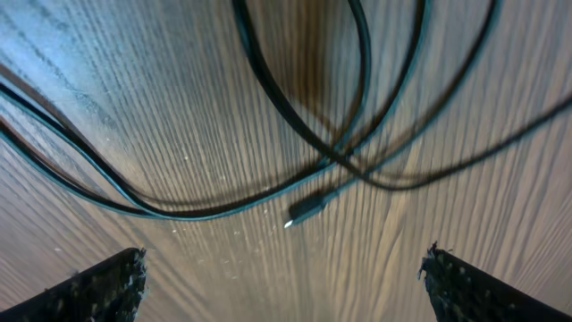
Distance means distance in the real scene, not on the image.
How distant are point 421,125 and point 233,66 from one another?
0.350 ft

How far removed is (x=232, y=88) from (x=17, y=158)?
0.409 feet

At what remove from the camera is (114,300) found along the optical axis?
0.080 m

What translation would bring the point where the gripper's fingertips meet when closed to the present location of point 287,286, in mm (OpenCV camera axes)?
(1, 72, 151)

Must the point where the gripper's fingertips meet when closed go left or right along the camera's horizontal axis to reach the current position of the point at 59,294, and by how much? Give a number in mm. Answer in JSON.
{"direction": "left", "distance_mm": 48}

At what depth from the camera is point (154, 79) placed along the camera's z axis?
0.136m

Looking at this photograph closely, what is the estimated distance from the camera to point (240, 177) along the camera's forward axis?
17.4 centimetres

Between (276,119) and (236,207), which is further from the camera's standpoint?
(236,207)

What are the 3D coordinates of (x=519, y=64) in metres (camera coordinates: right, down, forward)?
(0.118, -0.049, 0.146)

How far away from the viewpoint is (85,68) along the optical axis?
13.1 centimetres

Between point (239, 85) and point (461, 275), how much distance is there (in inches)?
4.57

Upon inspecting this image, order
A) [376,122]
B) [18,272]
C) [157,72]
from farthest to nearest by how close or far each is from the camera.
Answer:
[18,272], [376,122], [157,72]

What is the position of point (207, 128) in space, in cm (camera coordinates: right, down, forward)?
(-4.2, -1.7, 15.3)

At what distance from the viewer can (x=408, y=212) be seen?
204 mm

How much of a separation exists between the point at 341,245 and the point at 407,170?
7.8cm

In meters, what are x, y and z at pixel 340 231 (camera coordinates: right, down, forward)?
(0.038, 0.050, 0.210)

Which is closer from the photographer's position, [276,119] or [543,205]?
[276,119]

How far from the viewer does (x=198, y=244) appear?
0.678ft

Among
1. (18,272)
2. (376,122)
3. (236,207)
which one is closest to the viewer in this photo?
(376,122)

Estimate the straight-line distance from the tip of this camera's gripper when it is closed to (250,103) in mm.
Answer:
83

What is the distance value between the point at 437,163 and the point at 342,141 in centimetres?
6.5

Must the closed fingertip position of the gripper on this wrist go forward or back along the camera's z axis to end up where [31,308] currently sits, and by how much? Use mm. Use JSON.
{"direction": "back", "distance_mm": 38}

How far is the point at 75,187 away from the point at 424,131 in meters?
0.205

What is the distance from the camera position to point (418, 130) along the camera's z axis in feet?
0.538

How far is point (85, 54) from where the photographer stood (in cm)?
12.7

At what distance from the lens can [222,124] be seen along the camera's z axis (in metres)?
0.152

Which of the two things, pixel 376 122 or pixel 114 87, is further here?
pixel 376 122
